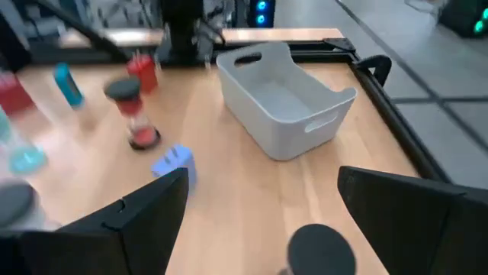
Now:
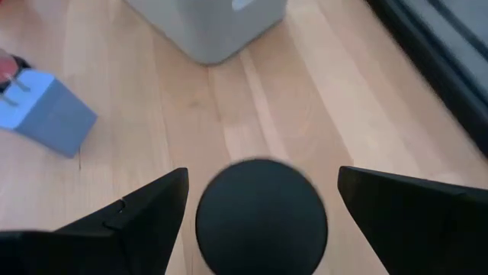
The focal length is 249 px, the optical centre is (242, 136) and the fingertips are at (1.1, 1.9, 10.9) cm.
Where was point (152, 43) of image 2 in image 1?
[239, 137]
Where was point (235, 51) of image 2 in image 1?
[297, 155]
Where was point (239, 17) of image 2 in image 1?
[305, 136]
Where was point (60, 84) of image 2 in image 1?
[192, 157]
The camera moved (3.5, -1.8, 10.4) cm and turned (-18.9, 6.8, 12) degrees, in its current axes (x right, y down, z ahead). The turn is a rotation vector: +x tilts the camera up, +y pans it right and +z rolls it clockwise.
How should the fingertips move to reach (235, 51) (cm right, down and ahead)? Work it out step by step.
Same point in image 1: (297, 155)
Lens distortion: small
Corrected for the turn = (297, 155) rotated by (18.9, -6.8, -12) degrees = (262, 63)
Disparity in x = 262 - 235 = 27 px
Pixels from centre = 262 - 242 = 20 px
Depth = (focal length * move right - pixels from centre * move ahead) / disparity = (249 * 3.5 - 20 * 10.4) / 27 = (871.5 - 208) / 27 = 663.5 / 27 = 24.6 cm
Right of the camera = (x - centre x) * depth / focal length = (235 - 242) * 24.6 / 249 = -0.7 cm
Down from the camera = (y - centre y) * depth / focal length = (51 - 136) * 24.6 / 249 = -8.4 cm
Offset = (right, down, depth) - fingertips = (-0.7, -8.4, 24.6) - (1.1, 1.9, 10.9) = (-1.8, -10.3, 13.7) cm
Between the fingers? no
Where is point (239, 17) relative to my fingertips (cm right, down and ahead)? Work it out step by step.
Same point in image 1: (305, 136)
Lens distortion: small
Corrected for the turn = (305, 136) rotated by (18.9, -6.8, -12) degrees = (267, 41)
Disparity in x = 267 - 239 = 28 px
Pixels from centre = 267 - 242 = 25 px
Depth = (focal length * move right - pixels from centre * move ahead) / disparity = (249 * 3.5 - 25 * 10.4) / 28 = (871.5 - 260) / 28 = 611.5 / 28 = 21.8 cm
Right of the camera = (x - centre x) * depth / focal length = (239 - 242) * 21.8 / 249 = -0.3 cm
Down from the camera = (y - centre y) * depth / focal length = (17 - 136) * 21.8 / 249 = -10.4 cm
Offset = (right, down, depth) - fingertips = (-0.3, -10.4, 21.8) - (1.1, 1.9, 10.9) = (-1.4, -12.3, 10.9) cm
Between the fingers? no
